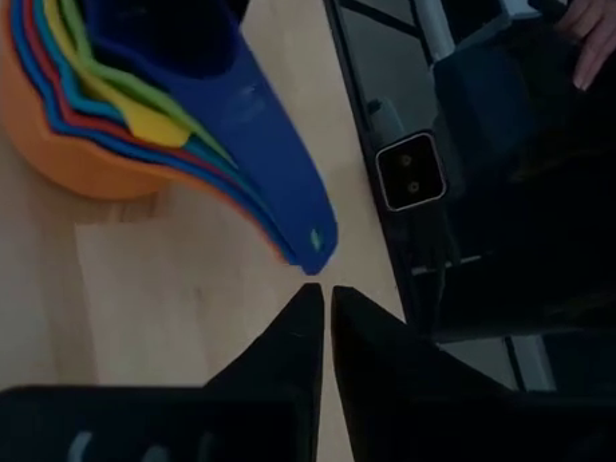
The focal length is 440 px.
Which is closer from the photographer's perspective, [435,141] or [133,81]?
[133,81]

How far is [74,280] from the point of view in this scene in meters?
0.166

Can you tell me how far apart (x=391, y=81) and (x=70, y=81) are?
283 mm

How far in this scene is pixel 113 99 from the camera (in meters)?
0.127

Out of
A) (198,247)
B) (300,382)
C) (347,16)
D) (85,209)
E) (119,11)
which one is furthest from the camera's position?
(347,16)

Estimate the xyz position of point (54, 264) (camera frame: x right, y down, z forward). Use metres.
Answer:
(-0.098, 0.013, 0.163)

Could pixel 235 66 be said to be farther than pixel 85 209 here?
No

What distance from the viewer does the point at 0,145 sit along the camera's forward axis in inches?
6.32

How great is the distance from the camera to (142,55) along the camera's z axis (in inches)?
5.07

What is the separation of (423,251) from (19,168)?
235 millimetres

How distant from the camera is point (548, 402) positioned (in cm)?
3.6

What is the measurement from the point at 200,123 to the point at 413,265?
0.208 meters

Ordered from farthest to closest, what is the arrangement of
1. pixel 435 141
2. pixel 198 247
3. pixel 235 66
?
pixel 435 141
pixel 198 247
pixel 235 66

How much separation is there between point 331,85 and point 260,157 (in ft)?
0.591

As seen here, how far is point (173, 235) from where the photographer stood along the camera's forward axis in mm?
199

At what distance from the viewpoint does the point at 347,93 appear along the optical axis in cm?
31.9

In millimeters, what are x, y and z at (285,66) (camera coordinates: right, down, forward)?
(-14, -107, 282)

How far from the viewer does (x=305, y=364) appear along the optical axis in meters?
0.065

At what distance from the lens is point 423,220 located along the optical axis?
28.8cm

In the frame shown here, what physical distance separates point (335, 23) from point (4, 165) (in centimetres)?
25.6

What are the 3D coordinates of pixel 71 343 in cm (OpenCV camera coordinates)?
(-8.9, 4.3, 16.0)

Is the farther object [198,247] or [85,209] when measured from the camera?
[198,247]

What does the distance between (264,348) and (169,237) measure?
14.1cm
